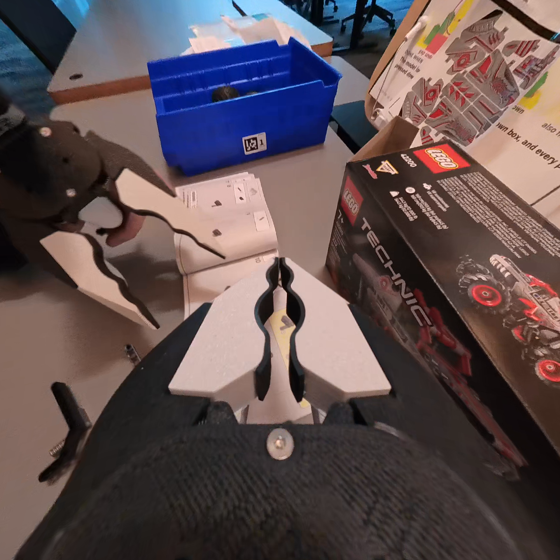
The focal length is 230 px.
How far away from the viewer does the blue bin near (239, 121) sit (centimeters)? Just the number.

35.9

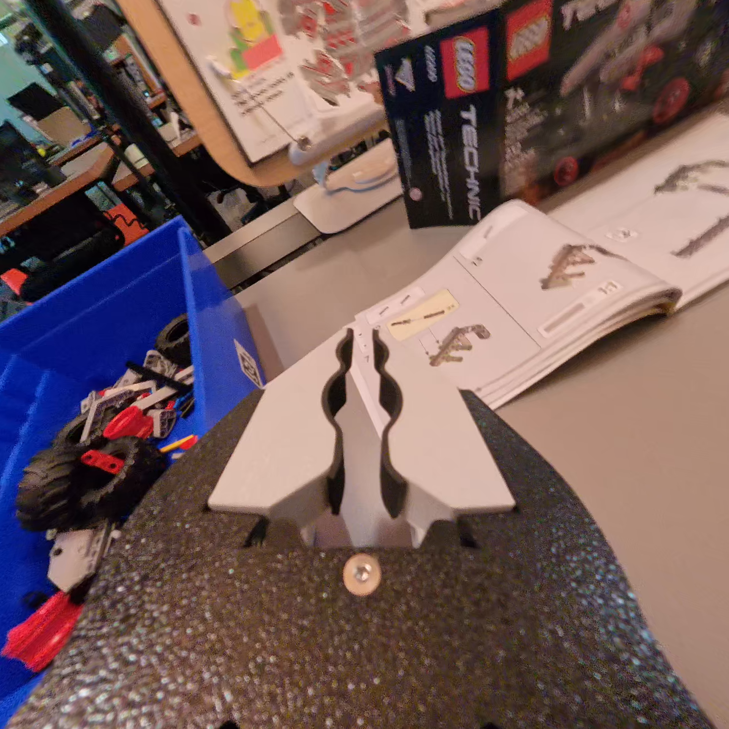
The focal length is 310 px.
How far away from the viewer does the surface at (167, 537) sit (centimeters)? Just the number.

5.8

